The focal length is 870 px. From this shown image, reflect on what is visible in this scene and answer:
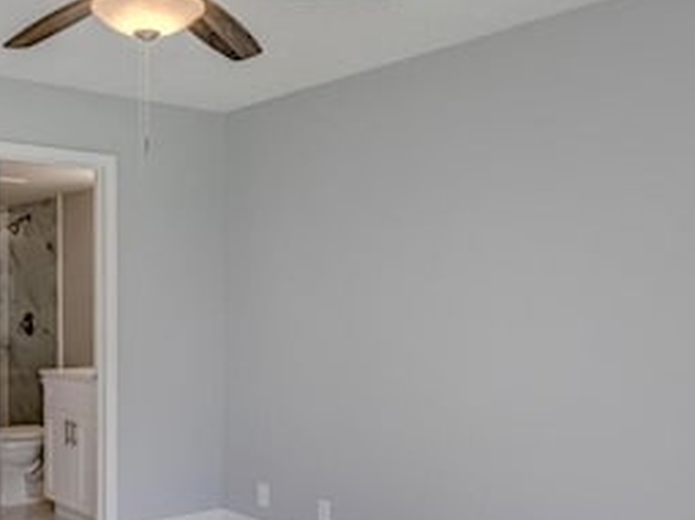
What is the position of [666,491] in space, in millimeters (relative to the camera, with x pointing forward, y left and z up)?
(3388, -1085, -828)

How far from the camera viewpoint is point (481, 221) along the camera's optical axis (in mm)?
3972

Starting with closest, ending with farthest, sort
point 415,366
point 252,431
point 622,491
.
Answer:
point 622,491, point 415,366, point 252,431

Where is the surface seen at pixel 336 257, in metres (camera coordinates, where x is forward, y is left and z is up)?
(4.53, 0.07, 0.01)

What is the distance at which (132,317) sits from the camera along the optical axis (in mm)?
4676

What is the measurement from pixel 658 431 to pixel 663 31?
1.41 metres

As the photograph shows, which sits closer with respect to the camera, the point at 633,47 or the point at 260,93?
the point at 633,47

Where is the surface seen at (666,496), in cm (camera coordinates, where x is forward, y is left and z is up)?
(339, -109, -85)

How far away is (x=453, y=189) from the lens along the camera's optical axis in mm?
4072

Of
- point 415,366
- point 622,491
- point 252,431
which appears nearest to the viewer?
point 622,491

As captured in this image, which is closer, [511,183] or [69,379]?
[511,183]

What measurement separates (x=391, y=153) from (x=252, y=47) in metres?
1.57

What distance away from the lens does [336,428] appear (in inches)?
176

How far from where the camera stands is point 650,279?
347 centimetres

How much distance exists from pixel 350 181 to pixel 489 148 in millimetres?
781

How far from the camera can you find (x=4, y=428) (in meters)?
5.89

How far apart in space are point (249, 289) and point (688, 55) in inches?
97.2

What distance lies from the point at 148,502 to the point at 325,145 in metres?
2.16

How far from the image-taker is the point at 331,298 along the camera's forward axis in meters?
4.55

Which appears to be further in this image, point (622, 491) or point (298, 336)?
point (298, 336)

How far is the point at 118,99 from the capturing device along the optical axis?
15.3ft

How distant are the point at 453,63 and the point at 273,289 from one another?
1525mm

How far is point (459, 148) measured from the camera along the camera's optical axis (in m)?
4.06
